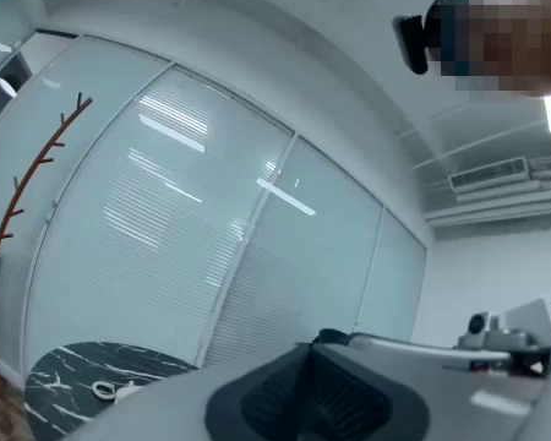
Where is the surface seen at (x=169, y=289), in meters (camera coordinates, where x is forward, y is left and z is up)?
(0.930, 0.606, -0.365)

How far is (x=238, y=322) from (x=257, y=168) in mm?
1028

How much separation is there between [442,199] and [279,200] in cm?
254.2

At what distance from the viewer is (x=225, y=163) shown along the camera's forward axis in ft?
4.01

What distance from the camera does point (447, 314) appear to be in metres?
1.51

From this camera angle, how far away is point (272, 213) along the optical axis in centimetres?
126.7

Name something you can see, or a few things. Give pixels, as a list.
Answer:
- red coat stand (1, 230)
- telephone (125, 393)
- table (88, 374)

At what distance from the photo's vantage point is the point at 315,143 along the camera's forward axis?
4.998 feet

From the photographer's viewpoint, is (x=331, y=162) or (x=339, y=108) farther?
(x=339, y=108)

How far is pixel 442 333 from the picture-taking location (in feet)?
4.66

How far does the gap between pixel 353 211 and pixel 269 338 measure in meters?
1.25

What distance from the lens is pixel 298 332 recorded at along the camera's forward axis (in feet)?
3.75

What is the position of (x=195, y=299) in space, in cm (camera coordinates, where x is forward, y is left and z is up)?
(96.8, 47.3, -43.8)

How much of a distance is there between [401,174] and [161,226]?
252.7cm

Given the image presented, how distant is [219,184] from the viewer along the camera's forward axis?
3.856ft

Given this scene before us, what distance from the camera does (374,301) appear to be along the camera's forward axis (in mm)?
1475

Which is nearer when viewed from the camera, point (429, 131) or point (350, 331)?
point (350, 331)

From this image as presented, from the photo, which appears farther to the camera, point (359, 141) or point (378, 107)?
point (378, 107)
